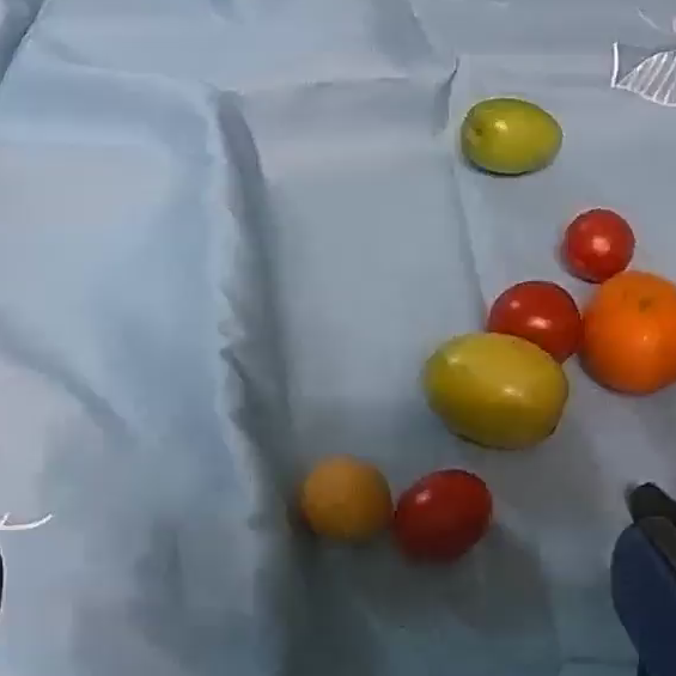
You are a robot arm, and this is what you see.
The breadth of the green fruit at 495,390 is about 4 cm.
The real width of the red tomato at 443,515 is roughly 3 cm.
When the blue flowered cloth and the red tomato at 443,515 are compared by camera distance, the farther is the blue flowered cloth.
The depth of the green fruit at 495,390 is 21 cm.
